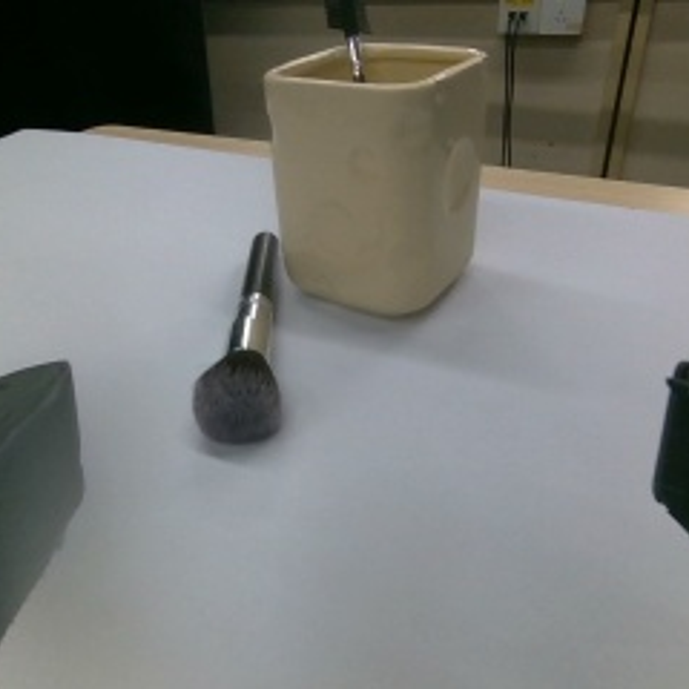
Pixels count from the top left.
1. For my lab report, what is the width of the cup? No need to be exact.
10 centimetres
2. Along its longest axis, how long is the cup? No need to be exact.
14 centimetres
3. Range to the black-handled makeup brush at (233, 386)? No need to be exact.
23 centimetres
